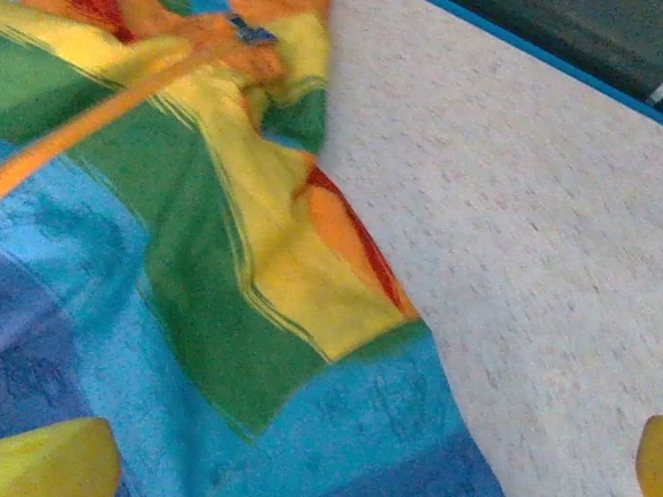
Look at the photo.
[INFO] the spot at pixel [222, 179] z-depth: 26.5 cm.
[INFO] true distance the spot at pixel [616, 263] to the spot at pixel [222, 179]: 27.7 cm.
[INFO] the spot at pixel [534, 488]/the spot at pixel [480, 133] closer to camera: The spot at pixel [534, 488].
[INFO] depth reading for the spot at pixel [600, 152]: 40.5 cm.
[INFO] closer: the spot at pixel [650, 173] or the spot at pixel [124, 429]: The spot at pixel [124, 429].
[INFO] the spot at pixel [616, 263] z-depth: 36.0 cm.
